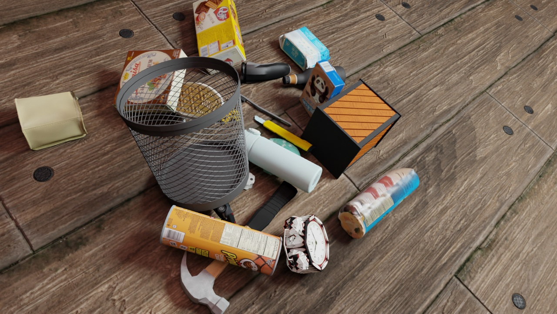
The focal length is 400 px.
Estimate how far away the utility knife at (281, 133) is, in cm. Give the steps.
Edge pixels: (254, 117), (311, 149)
Actual size parallel to the image plane ≈ 16.5 cm
Apparent size = √((311 − 254)² + (149 − 117)²) = 65 px
Distance from the camera = focal length × actual size / apparent size = 400 × 16.5 / 65 = 101.5 cm
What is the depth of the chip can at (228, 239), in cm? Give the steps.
Edge pixels: (163, 223), (278, 257)
Actual size parallel to the image plane ≈ 22.7 cm
Apparent size = √((278 − 163)² + (257 − 223)²) = 120 px
Distance from the camera = focal length × actual size / apparent size = 400 × 22.7 / 120 = 75.7 cm
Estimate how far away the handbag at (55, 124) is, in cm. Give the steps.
Edge pixels: (20, 125), (80, 109)
Actual size parallel to the image plane ≈ 13.2 cm
Apparent size = √((80 − 20)² + (125 − 109)²) = 62 px
Distance from the camera = focal length × actual size / apparent size = 400 × 13.2 / 62 = 85.2 cm
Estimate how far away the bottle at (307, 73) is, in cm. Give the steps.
Edge pixels: (282, 78), (345, 73)
Actual size parallel to the image plane ≈ 17.8 cm
Apparent size = √((345 − 282)² + (78 − 73)²) = 63 px
Distance from the camera = focal length × actual size / apparent size = 400 × 17.8 / 63 = 113.0 cm
